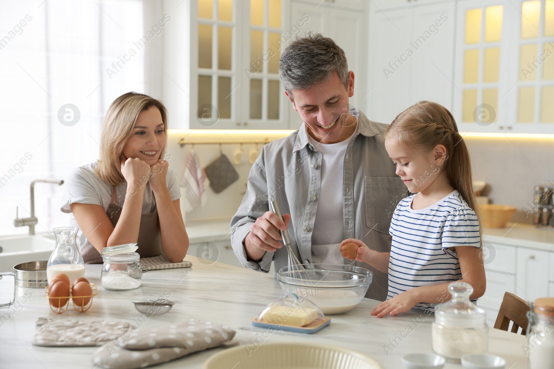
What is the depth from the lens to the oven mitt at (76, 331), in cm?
105.0
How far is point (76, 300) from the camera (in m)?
1.21
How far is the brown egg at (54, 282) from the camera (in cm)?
123.5
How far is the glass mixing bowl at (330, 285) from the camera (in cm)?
119.8
